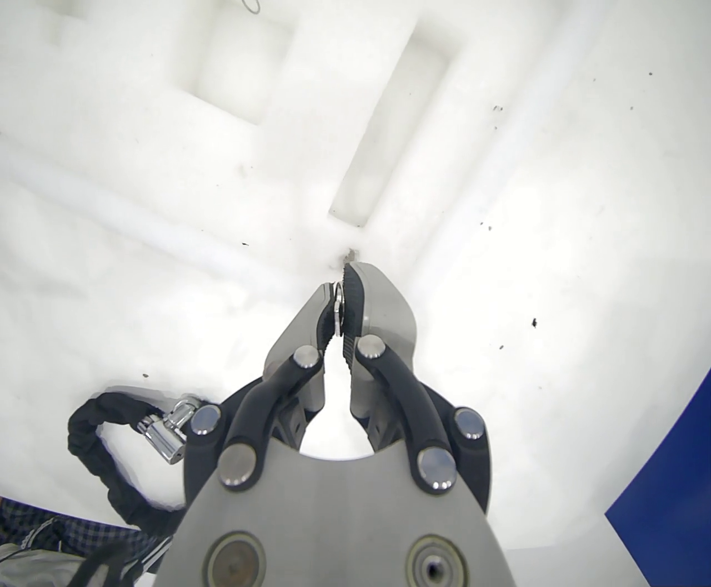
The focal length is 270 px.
- the white moulded foam tray at (167, 167) compared to the small flat silver key at (338, 304), nearer: small flat silver key
- distance camera to point (520, 34) (m): 0.120
- range the white moulded foam tray at (167, 167) to the small flat silver key at (338, 304) (m): 0.138
